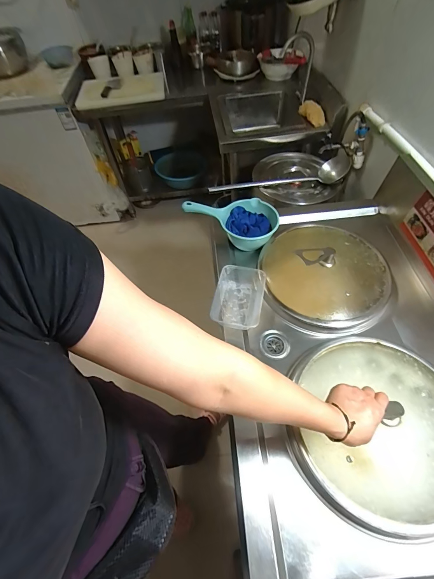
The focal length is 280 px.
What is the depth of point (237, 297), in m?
0.660
